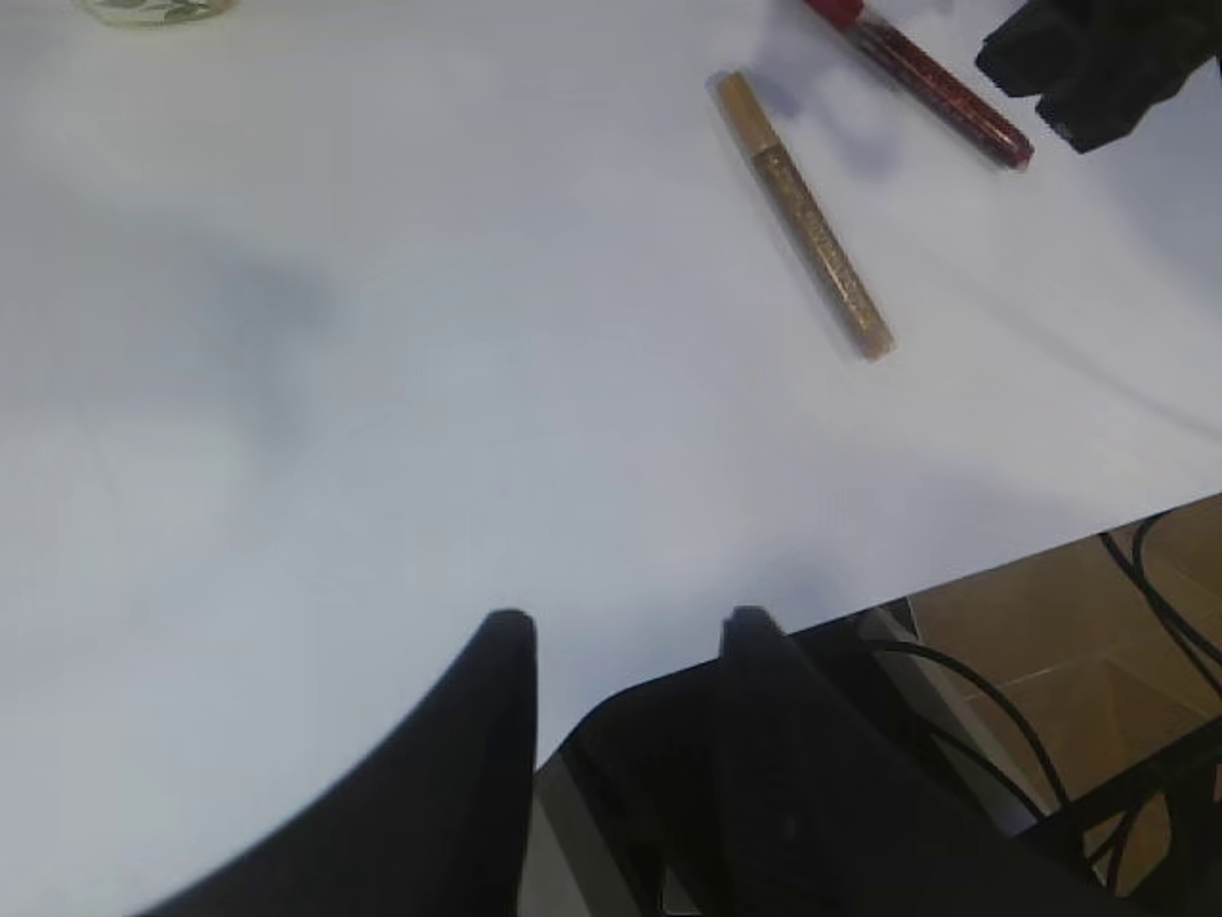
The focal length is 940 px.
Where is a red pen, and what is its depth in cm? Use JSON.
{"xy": [948, 90], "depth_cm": 39.2}
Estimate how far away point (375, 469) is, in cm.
36.3
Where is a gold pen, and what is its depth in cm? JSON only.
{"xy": [766, 151], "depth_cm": 37.7}
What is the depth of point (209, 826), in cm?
35.4
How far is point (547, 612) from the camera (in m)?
0.377
